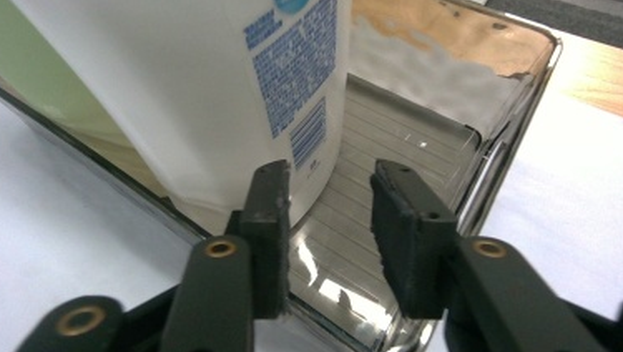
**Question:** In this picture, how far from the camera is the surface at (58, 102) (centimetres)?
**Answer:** Around 12.6 centimetres.

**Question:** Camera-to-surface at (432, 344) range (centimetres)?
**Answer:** Around 16.8 centimetres.

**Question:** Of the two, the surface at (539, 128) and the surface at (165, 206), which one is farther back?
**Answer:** The surface at (539, 128).

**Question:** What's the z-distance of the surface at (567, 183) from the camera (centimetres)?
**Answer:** Around 20.5 centimetres.

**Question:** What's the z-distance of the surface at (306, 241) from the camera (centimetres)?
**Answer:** Around 19.1 centimetres.

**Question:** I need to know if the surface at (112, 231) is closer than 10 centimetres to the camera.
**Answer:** Nope.

